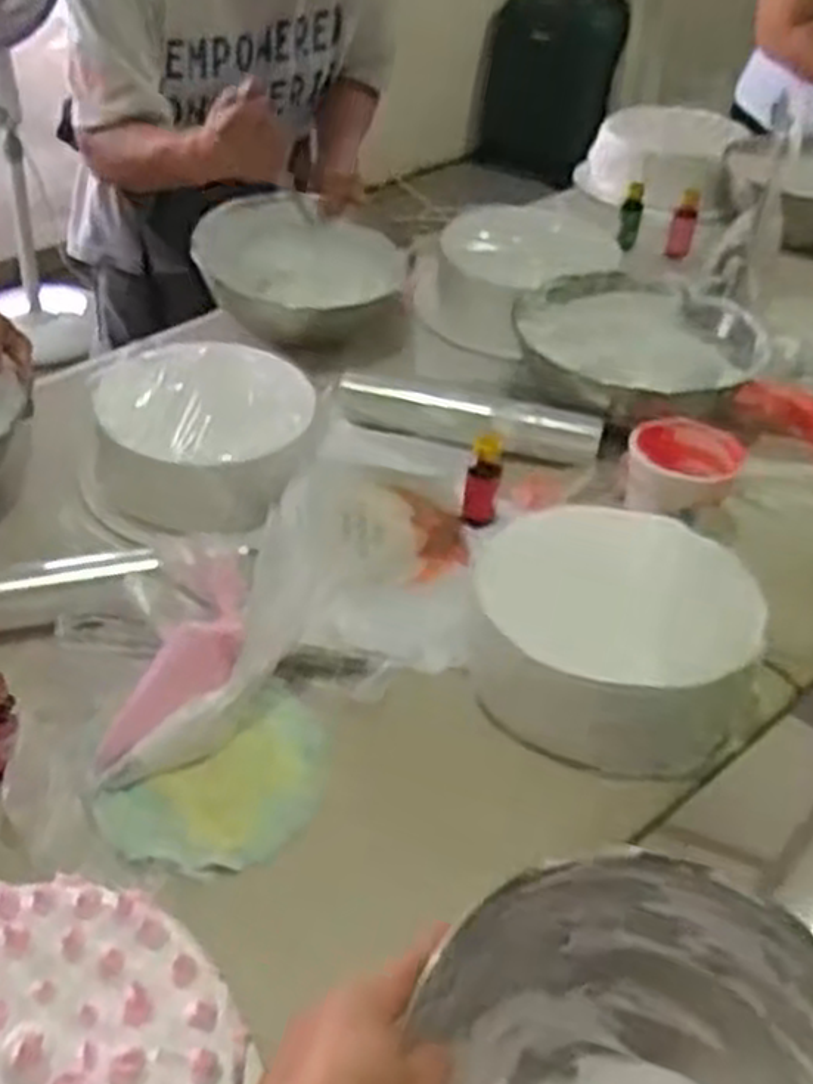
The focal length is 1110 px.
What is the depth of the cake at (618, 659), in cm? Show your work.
Endpoints: (468, 642), (766, 642)
True size ≈ 22.0 cm
Size in the image = 766 − 468 = 298 px
Distance = focal length × true size / size in the image = 1110 × 22.0 / 298 = 81.9 cm
